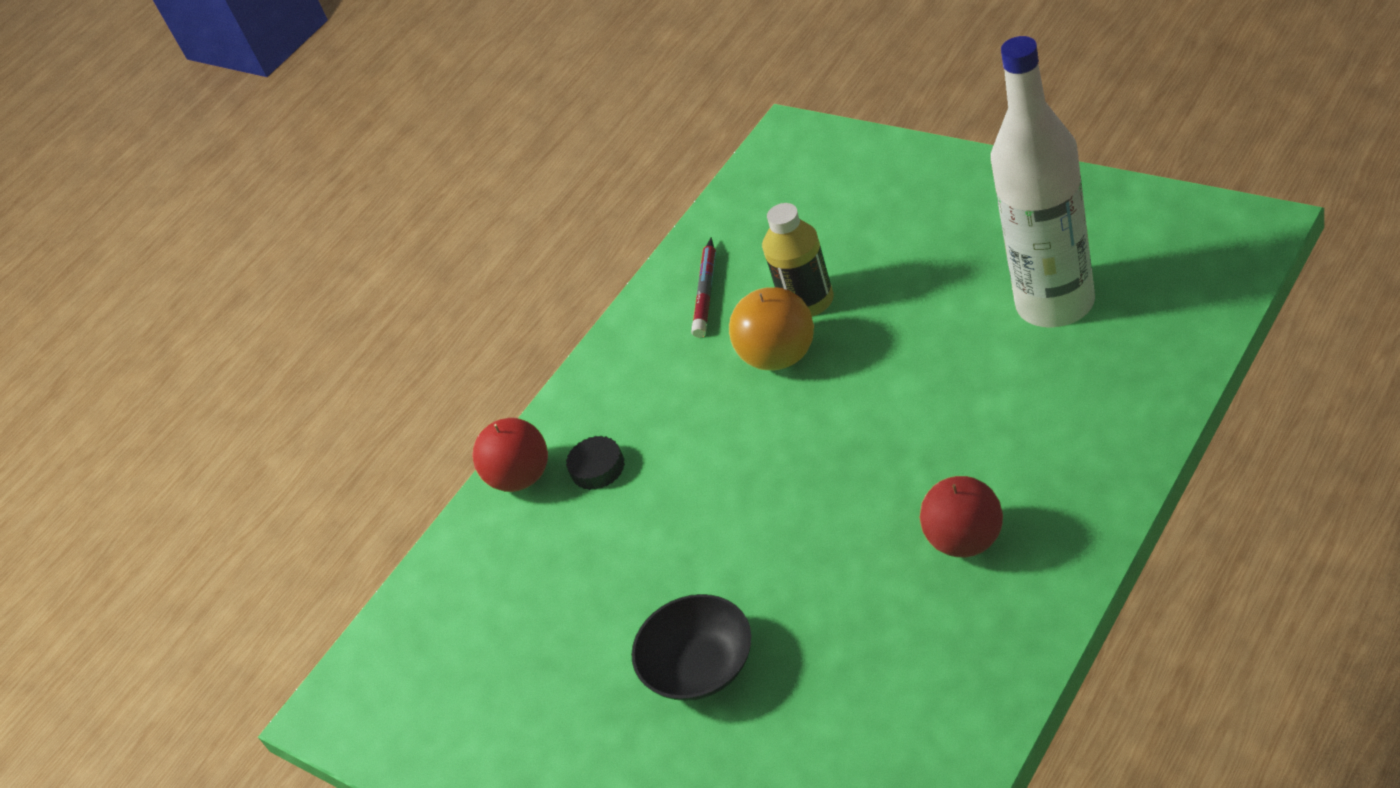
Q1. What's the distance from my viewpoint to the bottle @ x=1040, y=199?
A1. The bottle @ x=1040, y=199 has a depth from the camera of 4.9 ft.

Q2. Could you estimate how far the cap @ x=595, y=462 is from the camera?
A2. In this image, the depth of the cap @ x=595, y=462 is roughly 5.3 ft.

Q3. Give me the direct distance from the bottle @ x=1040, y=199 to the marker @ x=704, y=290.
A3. The direct distance between the bottle @ x=1040, y=199 and the marker @ x=704, y=290 works out to 1.3 ft.

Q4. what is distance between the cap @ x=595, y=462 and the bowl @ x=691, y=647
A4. Measured point to point, the cap @ x=595, y=462 and the bowl @ x=691, y=647 are 0.8 ft apart.

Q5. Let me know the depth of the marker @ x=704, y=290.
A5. From the look of it, the marker @ x=704, y=290 is 5.7 ft from the camera.

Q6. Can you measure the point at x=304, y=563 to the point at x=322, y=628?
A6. From the point at x=304, y=563 to the point at x=322, y=628 it is 0.5 ft.

